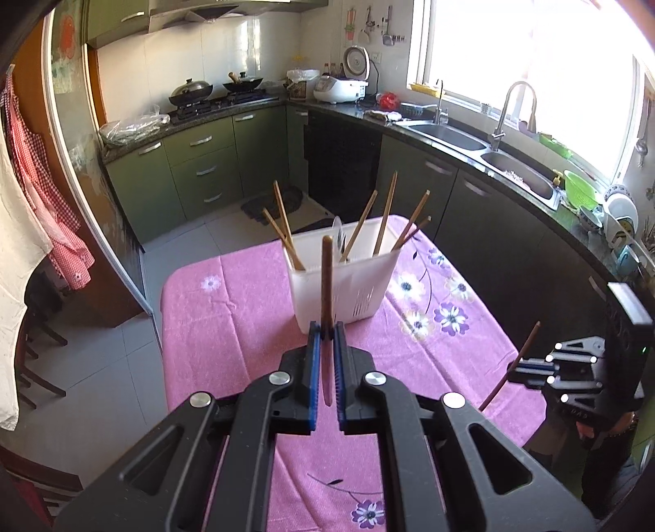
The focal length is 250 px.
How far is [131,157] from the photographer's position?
105.1 cm

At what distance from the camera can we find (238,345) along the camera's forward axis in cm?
37.3

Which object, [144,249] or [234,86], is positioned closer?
[234,86]

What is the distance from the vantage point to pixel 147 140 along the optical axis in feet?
3.501

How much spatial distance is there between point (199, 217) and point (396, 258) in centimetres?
172.8

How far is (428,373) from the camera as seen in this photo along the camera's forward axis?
0.346 m

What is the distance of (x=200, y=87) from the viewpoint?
1.173m

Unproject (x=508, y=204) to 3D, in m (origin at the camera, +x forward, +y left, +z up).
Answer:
(0.684, -0.637, 0.222)

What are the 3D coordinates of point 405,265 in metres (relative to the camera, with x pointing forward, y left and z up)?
(0.501, -0.166, 0.005)

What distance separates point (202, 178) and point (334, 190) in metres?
0.895

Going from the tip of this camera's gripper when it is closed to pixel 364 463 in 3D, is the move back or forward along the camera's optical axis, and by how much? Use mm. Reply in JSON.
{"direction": "forward", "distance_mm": 125}

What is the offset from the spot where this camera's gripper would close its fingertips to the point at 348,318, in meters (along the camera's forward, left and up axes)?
(0.262, -0.038, -0.045)

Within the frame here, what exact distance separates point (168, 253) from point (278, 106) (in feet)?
4.196

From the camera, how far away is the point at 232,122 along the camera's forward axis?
1348mm

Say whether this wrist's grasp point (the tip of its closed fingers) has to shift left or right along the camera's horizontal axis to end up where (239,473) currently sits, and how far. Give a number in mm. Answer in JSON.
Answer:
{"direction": "left", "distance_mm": 20}

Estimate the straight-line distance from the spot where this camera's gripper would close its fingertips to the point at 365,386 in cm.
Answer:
5.6

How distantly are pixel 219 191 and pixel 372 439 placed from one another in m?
1.769

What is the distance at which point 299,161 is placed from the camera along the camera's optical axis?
5.567ft

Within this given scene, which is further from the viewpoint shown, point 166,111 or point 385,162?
point 166,111

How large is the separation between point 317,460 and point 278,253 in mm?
389

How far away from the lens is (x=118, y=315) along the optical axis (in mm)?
1059

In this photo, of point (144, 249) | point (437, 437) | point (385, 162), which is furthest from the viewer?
point (144, 249)

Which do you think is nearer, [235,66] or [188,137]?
[188,137]

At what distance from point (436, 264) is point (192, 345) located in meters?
0.501

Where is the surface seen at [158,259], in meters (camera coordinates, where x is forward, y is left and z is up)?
(1.486, 1.167, 0.063)

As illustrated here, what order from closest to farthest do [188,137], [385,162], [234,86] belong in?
[385,162]
[188,137]
[234,86]

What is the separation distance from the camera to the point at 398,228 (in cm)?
58.3
